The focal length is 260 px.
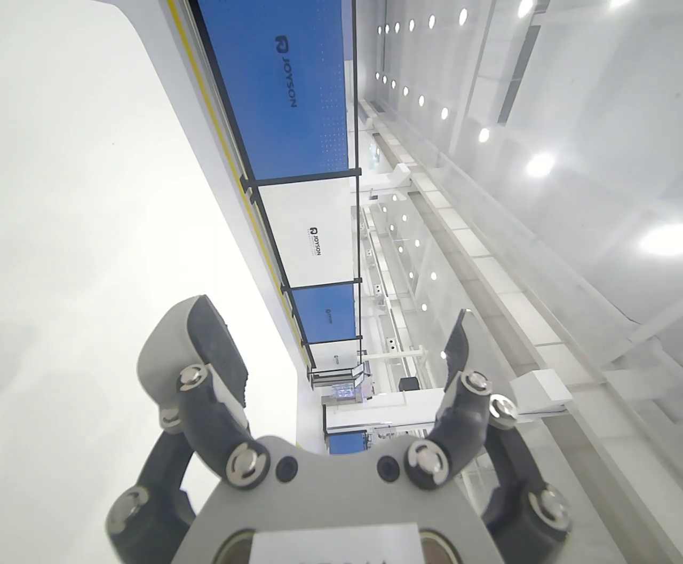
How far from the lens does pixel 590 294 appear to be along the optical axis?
10.189 feet

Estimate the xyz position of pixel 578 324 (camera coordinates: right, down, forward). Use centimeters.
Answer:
(335.3, 39.5, 327.5)

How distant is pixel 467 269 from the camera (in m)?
5.098

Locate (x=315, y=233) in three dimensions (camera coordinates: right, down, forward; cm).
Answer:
(-20.9, -63.1, 242.6)

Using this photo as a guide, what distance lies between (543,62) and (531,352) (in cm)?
417.2

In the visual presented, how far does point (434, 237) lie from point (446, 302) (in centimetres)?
156.7

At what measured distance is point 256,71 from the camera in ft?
5.530

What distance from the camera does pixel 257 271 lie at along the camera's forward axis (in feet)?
7.603

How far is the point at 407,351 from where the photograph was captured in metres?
5.905

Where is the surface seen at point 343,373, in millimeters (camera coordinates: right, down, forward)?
(143, 1479, 4635)

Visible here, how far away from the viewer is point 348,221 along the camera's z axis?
7.736 ft

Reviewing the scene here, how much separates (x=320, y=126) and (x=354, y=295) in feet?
6.076

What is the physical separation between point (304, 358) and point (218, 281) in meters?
3.901

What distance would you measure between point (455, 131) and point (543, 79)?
185.3cm

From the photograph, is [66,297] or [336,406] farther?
[336,406]

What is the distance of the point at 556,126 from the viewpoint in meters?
3.232

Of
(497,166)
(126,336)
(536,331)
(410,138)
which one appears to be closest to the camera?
(126,336)

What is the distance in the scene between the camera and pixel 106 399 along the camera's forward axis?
0.210 meters

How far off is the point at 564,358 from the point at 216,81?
196.52 inches

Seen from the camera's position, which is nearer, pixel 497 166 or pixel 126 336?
pixel 126 336

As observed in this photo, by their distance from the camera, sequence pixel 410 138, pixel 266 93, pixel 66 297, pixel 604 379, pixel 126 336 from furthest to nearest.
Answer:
1. pixel 410 138
2. pixel 604 379
3. pixel 266 93
4. pixel 126 336
5. pixel 66 297

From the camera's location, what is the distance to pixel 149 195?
28.2cm

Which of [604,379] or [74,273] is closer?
[74,273]
